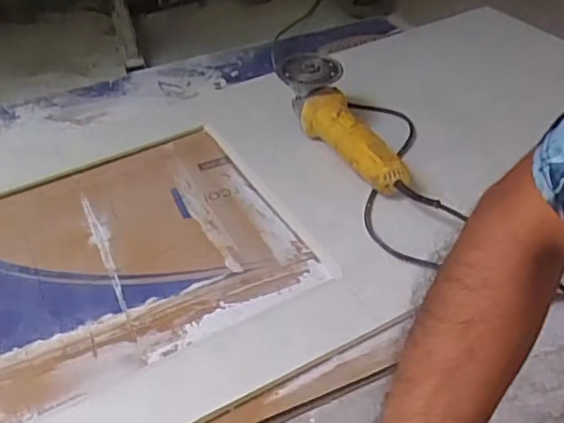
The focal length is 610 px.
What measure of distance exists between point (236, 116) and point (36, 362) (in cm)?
51.0

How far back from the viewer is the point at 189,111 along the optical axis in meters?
1.049

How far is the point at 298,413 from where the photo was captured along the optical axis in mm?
640

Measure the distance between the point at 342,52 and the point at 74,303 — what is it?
28.61 inches

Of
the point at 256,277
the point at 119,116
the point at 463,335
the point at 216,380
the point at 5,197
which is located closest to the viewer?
the point at 463,335

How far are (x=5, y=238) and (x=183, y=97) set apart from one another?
1.371ft

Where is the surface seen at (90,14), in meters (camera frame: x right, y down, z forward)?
(-0.451, -0.466, 1.420)

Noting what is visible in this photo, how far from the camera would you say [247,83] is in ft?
3.653

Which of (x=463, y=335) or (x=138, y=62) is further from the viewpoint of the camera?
(x=138, y=62)

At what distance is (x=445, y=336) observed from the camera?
385 millimetres

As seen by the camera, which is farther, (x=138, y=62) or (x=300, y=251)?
(x=138, y=62)

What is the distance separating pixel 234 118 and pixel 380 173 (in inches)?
11.73

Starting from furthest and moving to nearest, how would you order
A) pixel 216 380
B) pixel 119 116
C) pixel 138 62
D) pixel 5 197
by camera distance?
pixel 138 62 → pixel 119 116 → pixel 5 197 → pixel 216 380

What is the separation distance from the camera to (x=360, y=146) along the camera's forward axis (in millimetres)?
852

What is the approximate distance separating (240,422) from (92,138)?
1.856 feet

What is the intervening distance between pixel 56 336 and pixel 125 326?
7.7cm

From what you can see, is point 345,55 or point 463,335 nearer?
point 463,335

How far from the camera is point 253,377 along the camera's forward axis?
2.144ft

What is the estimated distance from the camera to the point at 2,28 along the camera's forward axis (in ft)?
4.309

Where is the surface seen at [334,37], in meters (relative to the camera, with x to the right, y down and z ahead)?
(0.110, -0.370, 1.294)

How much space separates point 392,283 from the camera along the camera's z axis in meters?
0.724

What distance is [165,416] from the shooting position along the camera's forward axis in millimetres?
619

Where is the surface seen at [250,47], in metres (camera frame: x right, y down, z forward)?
(-0.063, -0.328, 1.214)
